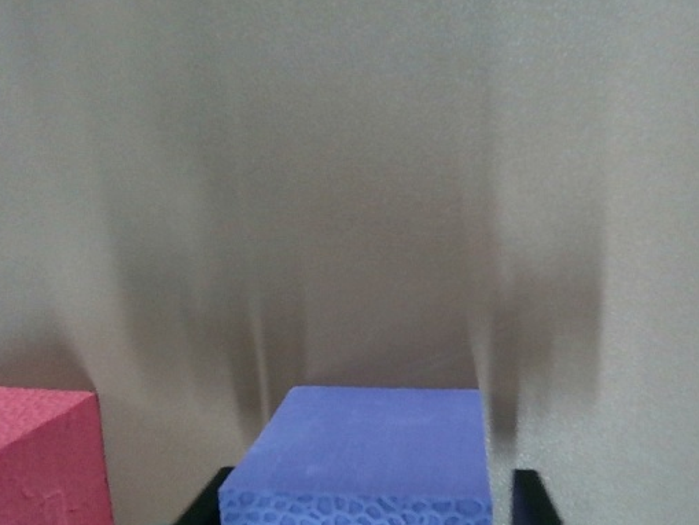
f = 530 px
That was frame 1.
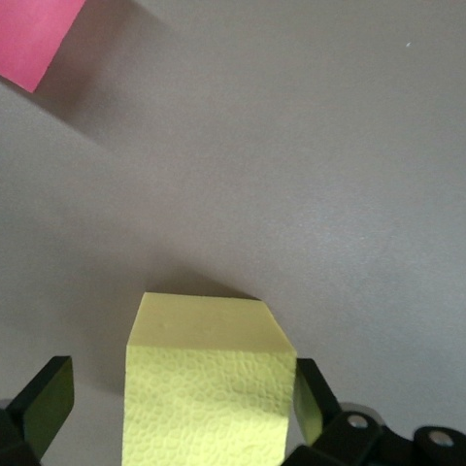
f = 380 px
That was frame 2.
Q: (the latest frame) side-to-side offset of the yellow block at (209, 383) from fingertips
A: Approximately 11 mm to the right.
